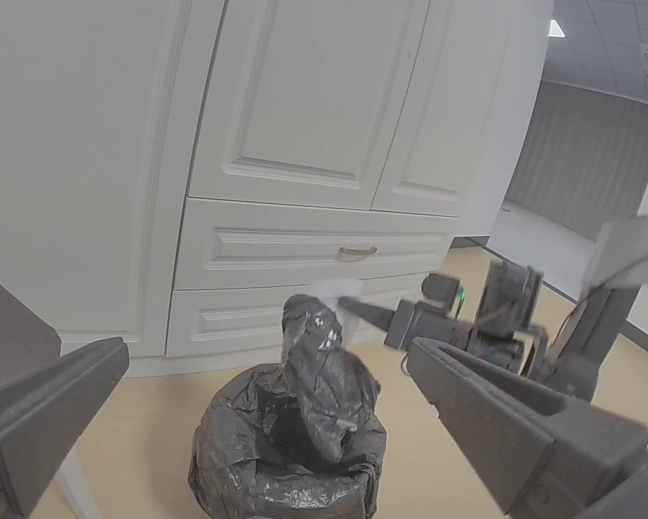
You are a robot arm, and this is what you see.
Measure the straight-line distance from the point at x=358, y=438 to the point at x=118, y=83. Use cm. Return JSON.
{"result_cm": 58.7}
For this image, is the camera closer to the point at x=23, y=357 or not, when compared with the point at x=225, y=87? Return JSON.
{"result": true}
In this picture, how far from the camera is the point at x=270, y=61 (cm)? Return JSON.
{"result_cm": 39.5}
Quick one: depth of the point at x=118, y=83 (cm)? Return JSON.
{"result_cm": 29.9}
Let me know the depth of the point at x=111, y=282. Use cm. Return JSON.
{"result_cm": 44.7}
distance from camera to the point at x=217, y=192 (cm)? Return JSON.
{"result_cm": 46.6}
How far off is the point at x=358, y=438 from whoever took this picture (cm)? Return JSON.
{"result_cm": 42.4}
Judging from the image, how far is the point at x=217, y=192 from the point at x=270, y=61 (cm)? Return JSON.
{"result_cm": 22.5}
